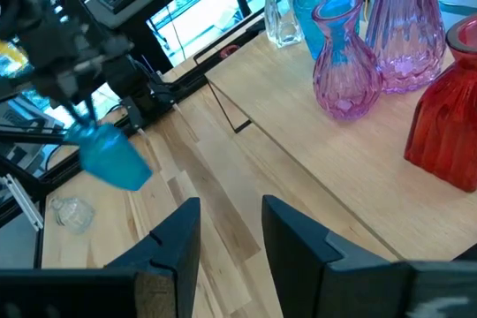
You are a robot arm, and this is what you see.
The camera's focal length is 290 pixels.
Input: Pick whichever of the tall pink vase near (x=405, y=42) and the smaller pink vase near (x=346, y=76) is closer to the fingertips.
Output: The smaller pink vase
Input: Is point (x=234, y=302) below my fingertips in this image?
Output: Yes
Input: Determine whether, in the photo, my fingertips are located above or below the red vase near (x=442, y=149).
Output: Below
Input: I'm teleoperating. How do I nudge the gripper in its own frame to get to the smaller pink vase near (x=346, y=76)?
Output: Right: 11.5 cm, up: 3.6 cm and forward: 16.6 cm
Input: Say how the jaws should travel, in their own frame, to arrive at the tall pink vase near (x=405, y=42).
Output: Right: 16.6 cm, up: 6.4 cm and forward: 17.5 cm
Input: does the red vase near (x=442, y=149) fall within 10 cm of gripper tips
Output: No
